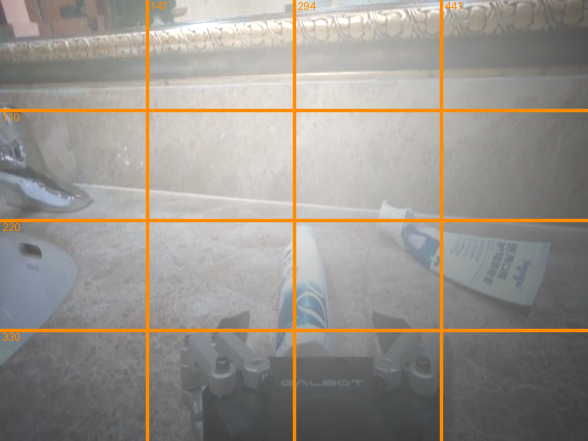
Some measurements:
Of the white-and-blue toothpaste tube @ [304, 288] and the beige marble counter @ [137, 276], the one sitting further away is the beige marble counter.
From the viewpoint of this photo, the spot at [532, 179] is 0.33 m away.
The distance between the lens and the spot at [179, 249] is 0.35 m.
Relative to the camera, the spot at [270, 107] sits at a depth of 0.39 m.
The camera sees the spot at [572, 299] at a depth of 0.25 m.
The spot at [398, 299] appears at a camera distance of 0.26 m.
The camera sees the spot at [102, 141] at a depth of 0.48 m.
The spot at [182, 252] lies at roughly 0.34 m from the camera.
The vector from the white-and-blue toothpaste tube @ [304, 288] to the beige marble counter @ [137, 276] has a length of 0.20 m.
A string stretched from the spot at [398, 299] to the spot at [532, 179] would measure 0.21 m.
